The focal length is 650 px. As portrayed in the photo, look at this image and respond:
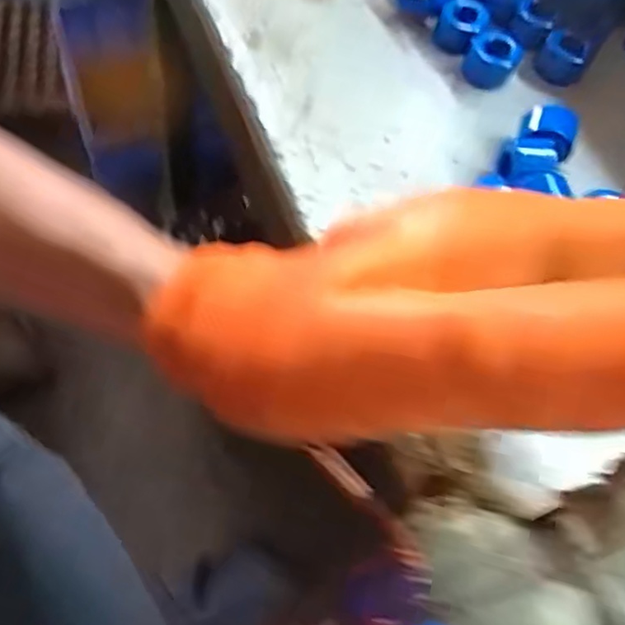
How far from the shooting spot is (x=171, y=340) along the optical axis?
20.6cm

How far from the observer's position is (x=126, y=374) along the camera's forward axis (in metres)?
0.991

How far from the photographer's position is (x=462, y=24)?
14.55 inches

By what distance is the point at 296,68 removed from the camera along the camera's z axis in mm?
359

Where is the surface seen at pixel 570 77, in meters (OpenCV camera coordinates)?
(0.138, -0.133, 0.381)

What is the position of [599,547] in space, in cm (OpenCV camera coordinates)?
(7.5, 6.2, 20.0)

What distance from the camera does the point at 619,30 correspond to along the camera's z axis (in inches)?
15.80

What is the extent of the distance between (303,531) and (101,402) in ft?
1.163

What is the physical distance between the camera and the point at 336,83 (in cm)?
35.9

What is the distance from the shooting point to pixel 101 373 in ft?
3.248

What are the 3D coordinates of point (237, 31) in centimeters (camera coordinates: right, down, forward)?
(-4.7, -16.6, 36.7)

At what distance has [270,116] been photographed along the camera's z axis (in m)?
0.340

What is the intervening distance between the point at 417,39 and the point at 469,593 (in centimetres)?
31.2

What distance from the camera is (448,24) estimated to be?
0.373 m
